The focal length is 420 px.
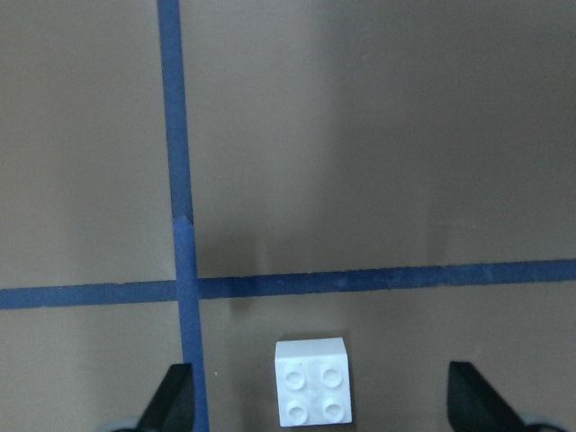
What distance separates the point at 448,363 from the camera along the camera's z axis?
20.0 cm

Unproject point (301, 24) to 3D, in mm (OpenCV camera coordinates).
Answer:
(4, -87, 189)

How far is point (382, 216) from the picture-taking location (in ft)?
0.640

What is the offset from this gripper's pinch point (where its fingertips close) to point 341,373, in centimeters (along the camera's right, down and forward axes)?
(1.0, 1.1, 2.3)

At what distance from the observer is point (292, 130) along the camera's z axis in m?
0.193

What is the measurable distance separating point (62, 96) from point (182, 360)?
0.138 m

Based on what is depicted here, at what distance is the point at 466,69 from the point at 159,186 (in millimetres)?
151

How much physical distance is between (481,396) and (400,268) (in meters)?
0.081

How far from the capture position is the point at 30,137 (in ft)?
0.643

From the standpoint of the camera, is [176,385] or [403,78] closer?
[176,385]

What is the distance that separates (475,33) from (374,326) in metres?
0.142

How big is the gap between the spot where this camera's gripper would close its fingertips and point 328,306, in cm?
4.2

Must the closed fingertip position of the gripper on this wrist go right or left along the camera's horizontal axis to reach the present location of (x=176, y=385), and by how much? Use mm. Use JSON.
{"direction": "left", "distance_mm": 47}

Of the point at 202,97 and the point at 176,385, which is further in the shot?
the point at 202,97

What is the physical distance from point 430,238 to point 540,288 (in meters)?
0.057

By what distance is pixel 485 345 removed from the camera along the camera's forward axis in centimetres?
19.9

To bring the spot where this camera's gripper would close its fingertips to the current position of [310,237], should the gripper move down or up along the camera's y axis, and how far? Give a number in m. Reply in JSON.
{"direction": "up", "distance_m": 0.048}

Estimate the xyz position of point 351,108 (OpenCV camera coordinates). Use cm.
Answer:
(2.7, -4.9, 19.1)

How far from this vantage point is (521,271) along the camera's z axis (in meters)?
0.195

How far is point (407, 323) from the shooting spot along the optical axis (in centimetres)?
19.9

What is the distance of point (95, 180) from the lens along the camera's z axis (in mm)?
197

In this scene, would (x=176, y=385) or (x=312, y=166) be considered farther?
(x=312, y=166)

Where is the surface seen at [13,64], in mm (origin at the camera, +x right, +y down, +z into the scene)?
(-130, -70, 193)

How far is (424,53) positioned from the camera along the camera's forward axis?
188 millimetres

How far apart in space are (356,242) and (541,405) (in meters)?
0.121
